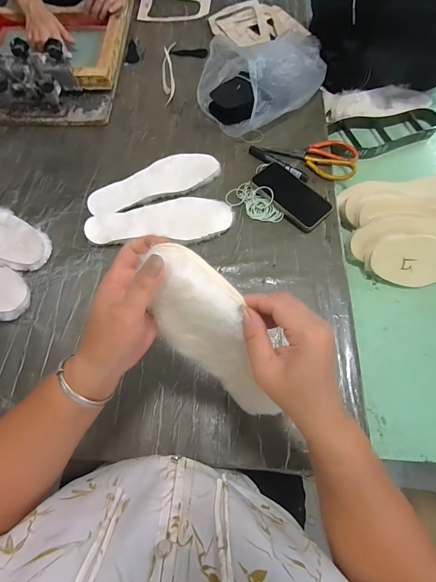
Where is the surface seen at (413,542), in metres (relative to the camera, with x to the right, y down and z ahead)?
(0.168, 0.216, 0.255)

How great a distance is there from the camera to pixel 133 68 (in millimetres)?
767

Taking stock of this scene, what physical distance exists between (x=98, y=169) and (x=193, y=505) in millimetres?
634

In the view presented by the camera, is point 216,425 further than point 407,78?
No

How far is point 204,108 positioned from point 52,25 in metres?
0.415

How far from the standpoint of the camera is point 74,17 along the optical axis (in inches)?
30.58

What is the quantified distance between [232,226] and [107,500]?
0.453m

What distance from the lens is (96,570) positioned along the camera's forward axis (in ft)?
0.681

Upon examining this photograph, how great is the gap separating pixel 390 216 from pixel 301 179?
18.1 cm

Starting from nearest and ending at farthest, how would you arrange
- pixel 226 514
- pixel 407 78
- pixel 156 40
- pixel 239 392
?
pixel 226 514, pixel 239 392, pixel 407 78, pixel 156 40

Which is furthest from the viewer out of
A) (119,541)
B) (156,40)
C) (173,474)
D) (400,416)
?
(156,40)

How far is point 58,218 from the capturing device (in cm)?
59.2

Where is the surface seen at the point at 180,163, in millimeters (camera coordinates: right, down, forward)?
(-78, -263, 614)

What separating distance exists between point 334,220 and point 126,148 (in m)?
0.475

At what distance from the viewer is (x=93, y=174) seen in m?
0.635

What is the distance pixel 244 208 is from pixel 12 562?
54.9 cm

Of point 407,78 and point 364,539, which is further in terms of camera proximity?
point 407,78

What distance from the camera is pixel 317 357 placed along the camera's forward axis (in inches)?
9.26

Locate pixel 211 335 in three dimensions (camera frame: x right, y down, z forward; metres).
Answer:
(-0.007, 0.042, 0.280)

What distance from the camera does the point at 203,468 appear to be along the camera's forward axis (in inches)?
12.49

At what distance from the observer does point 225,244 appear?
0.557m

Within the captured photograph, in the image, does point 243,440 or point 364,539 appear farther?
point 243,440

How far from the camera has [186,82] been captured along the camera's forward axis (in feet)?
2.430
